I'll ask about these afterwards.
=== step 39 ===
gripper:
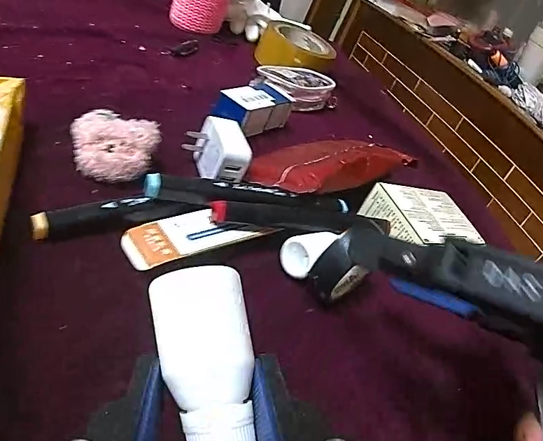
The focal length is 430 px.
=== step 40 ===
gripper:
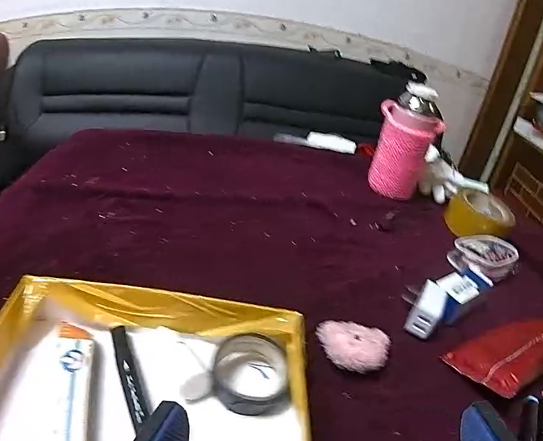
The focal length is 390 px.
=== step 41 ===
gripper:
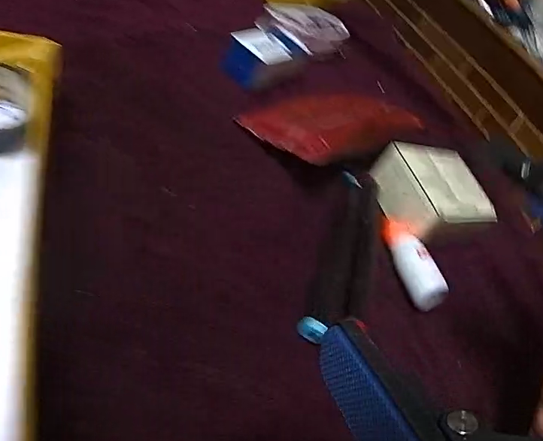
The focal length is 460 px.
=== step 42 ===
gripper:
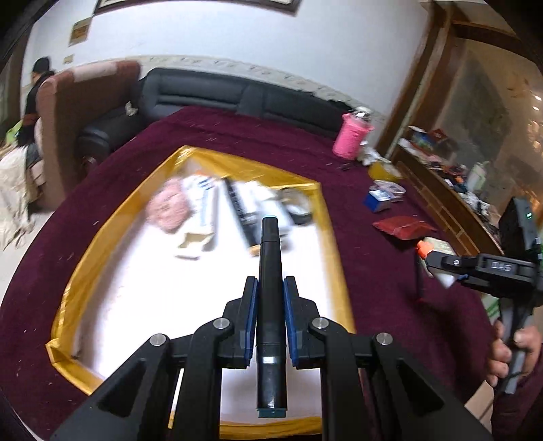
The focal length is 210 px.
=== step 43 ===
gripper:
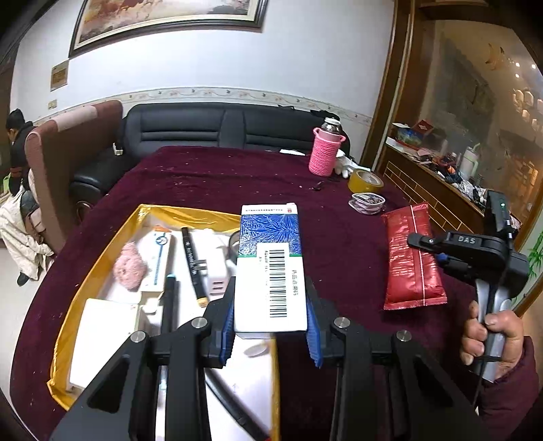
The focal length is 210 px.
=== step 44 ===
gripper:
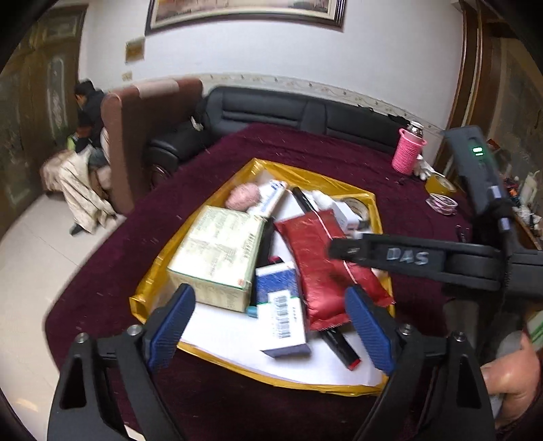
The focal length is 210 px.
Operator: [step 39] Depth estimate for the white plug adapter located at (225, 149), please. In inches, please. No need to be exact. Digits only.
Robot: 11
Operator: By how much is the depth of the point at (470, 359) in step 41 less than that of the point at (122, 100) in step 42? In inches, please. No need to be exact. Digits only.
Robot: 29
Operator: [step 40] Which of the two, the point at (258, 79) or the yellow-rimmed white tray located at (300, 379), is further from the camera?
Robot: point at (258, 79)
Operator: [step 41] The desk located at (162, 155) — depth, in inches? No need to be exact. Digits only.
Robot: 11
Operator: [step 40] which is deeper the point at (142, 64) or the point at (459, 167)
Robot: point at (459, 167)
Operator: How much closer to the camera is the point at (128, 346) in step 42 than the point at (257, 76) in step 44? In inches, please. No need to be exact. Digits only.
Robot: 52
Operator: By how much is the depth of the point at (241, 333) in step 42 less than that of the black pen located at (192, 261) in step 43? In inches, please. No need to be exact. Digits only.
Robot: 7
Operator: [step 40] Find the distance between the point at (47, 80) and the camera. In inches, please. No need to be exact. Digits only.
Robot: 51
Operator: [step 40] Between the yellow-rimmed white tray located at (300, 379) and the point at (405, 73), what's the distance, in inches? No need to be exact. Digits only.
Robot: 65
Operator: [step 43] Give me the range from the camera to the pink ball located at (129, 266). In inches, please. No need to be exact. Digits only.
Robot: 8
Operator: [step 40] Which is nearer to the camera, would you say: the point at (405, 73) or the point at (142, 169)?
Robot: point at (142, 169)
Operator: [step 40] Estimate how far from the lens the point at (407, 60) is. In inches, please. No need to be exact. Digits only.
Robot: 66
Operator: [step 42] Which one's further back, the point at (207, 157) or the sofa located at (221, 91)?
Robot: sofa located at (221, 91)
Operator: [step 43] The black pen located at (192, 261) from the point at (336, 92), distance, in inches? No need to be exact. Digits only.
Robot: 74
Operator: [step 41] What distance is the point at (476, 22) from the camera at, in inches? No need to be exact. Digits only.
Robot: 40
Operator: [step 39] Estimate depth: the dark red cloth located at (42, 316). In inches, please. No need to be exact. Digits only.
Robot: 7
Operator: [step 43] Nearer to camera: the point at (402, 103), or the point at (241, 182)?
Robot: point at (241, 182)
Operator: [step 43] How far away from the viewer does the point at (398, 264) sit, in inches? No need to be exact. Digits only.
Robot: 9
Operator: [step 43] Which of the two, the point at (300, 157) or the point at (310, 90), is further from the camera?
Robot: point at (310, 90)
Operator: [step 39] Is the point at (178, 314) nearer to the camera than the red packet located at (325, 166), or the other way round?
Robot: point at (178, 314)
